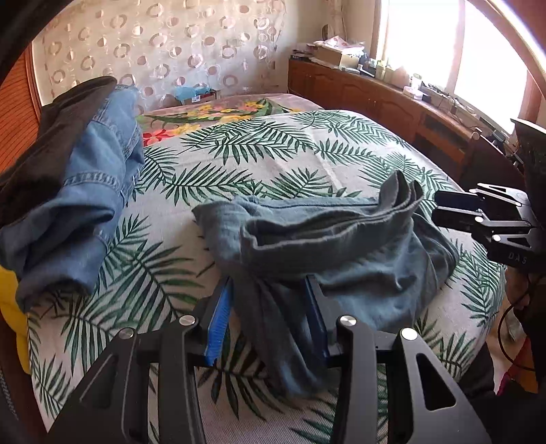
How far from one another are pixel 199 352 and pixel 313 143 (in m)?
0.308

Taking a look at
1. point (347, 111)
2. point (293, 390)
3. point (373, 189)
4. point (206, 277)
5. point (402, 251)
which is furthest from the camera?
point (347, 111)

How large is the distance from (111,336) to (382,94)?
1.648m

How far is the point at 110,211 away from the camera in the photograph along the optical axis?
0.410ft

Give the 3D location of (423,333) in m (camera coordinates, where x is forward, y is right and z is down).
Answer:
(0.127, 0.132, 0.088)

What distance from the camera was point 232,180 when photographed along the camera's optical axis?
0.239m

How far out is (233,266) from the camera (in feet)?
0.435

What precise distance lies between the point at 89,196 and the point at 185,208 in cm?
10.8

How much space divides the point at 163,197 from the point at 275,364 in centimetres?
20.6

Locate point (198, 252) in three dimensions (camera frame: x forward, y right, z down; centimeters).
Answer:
(17.6, -6.1, 1.9)

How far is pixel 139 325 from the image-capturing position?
0.130 m

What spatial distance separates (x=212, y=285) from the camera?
0.157 metres

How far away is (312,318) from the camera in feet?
0.284

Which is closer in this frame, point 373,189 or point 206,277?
point 206,277

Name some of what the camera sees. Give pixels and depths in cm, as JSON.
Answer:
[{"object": "low wooden cabinet", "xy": [375, 99], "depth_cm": 113.2}]

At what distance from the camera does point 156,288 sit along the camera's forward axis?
0.498 ft

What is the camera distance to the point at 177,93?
4.785 ft

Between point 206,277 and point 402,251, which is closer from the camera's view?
point 402,251
